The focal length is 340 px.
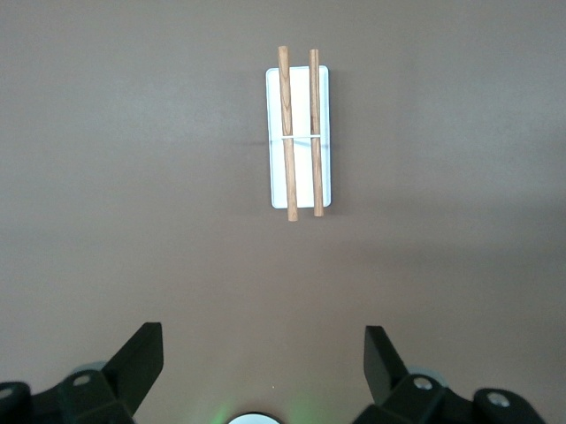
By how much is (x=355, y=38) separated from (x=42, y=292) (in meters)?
0.76

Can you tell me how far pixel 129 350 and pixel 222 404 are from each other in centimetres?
67.6

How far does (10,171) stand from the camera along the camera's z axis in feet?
2.08

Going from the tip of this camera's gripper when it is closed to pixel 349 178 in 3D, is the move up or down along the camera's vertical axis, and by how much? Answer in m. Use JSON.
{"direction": "up", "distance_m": 0.128}

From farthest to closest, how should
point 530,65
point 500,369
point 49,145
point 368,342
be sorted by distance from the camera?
1. point 500,369
2. point 49,145
3. point 530,65
4. point 368,342

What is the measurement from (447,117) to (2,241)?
861 millimetres

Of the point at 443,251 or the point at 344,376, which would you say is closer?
the point at 443,251

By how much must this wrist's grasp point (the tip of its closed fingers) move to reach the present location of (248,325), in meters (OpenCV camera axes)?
(-0.064, 0.153, 0.507)

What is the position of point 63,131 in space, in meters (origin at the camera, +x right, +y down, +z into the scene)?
(-0.405, -0.154, 0.618)

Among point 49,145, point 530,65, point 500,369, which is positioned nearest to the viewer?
point 530,65

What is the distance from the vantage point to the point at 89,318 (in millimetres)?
682

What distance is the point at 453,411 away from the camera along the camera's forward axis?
0.10 meters

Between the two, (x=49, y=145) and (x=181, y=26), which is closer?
(x=181, y=26)

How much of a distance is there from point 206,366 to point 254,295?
184 millimetres

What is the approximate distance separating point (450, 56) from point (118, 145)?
599mm

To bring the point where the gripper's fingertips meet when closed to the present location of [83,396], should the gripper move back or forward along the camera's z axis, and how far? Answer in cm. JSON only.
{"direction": "back", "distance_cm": 6.4}

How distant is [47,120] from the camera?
0.62 m

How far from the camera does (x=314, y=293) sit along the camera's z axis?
655mm

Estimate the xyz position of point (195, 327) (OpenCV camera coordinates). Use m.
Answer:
(-0.178, 0.221, 0.677)

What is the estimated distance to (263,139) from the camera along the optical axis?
23.90 inches

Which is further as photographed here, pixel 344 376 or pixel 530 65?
pixel 344 376

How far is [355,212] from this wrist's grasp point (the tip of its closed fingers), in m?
0.48

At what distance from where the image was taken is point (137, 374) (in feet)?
0.42

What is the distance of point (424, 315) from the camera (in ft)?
2.14

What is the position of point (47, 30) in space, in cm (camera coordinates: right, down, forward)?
(-41.2, -32.1, 58.8)

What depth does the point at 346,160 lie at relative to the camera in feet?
1.99

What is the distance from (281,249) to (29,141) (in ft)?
1.65
